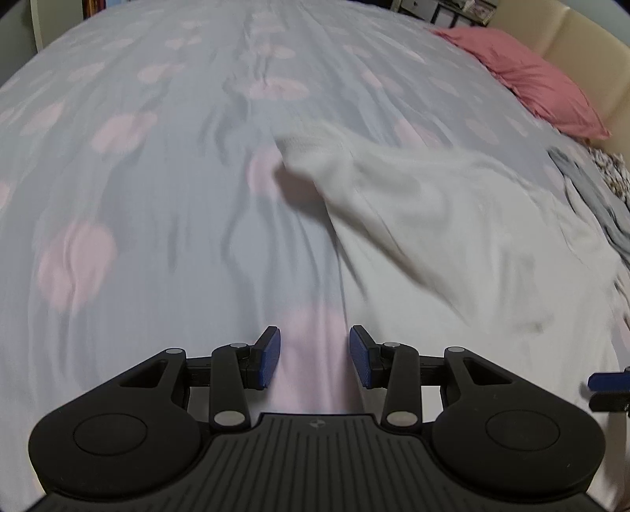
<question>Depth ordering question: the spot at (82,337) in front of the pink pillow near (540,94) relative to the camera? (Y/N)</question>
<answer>Y</answer>
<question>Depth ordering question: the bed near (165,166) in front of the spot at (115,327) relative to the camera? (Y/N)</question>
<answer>N</answer>
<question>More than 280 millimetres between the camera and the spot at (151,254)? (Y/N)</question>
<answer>N</answer>
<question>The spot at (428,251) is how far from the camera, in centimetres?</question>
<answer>roughly 22.1 centimetres</answer>
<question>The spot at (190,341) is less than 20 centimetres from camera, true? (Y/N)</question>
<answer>Y</answer>
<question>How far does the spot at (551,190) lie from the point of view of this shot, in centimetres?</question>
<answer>roughly 37.1 centimetres</answer>
